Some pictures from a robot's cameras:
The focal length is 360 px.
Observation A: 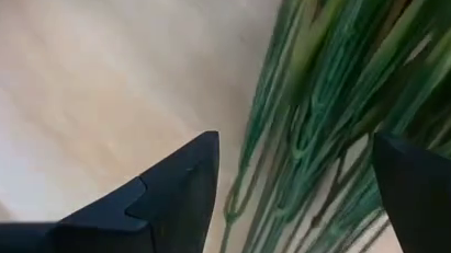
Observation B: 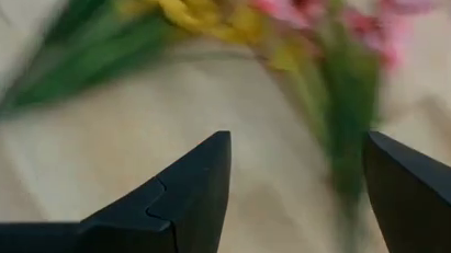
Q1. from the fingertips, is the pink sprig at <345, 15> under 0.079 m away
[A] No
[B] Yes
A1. A

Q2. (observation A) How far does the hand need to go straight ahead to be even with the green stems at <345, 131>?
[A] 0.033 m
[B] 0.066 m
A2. A

